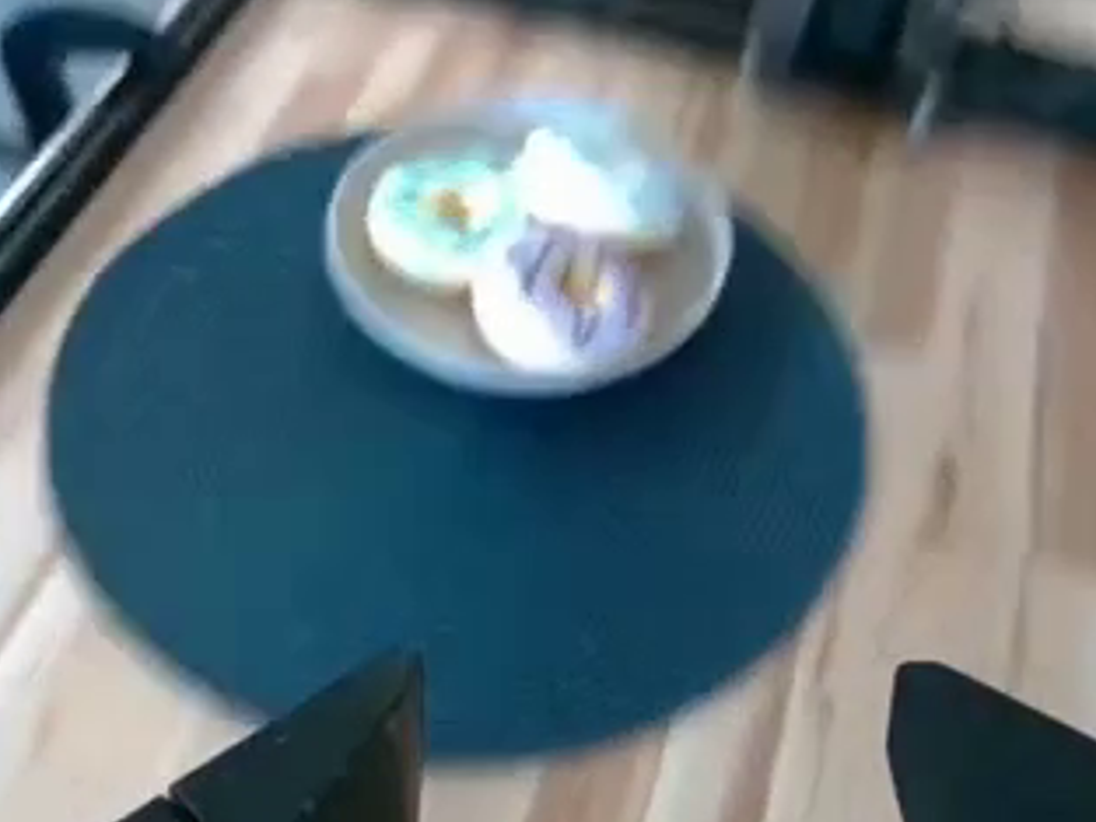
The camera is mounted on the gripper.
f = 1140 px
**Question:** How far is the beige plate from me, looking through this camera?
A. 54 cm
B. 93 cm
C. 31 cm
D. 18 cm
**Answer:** A. 54 cm

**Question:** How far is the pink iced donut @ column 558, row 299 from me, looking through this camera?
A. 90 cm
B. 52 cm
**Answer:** B. 52 cm

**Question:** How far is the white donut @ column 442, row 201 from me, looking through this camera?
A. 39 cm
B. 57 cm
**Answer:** B. 57 cm

